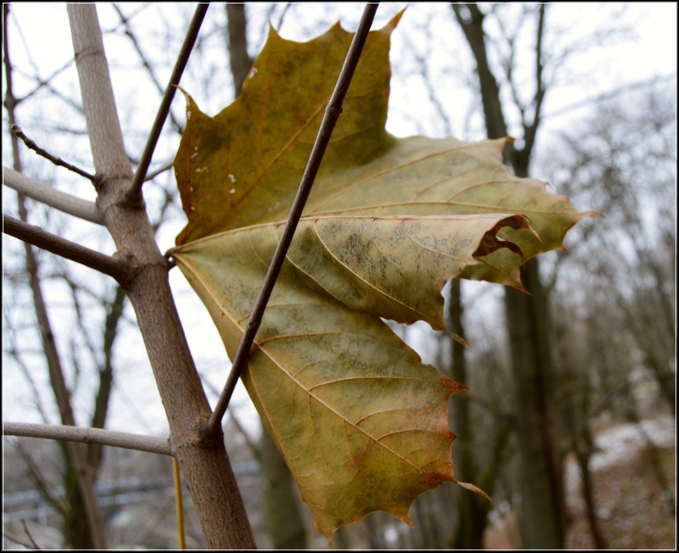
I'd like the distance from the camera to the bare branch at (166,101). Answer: Approx. 255mm.
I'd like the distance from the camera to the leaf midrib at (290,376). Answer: Approx. 254mm.
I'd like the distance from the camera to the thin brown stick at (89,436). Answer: Approx. 251mm.
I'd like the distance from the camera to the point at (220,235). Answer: Approx. 280mm.
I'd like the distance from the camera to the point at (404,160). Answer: Approx. 286mm.
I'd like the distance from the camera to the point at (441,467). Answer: Approx. 239mm.
